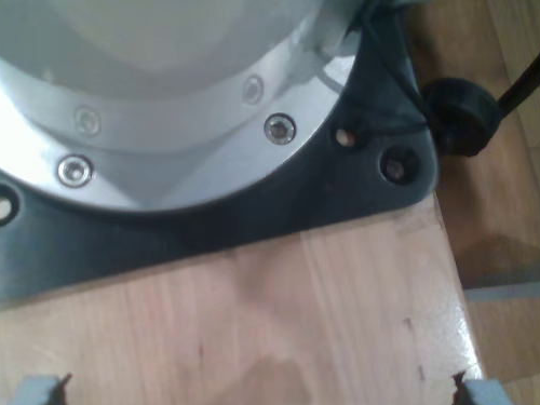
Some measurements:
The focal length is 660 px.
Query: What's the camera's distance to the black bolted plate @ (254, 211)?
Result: 18.4cm from the camera.
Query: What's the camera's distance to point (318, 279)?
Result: 18.8cm from the camera.
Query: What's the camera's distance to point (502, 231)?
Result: 102.2cm from the camera.
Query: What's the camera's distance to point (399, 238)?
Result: 19.3cm from the camera.
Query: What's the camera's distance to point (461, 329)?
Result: 19.2cm from the camera.
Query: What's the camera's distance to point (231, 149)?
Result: 17.4cm from the camera.
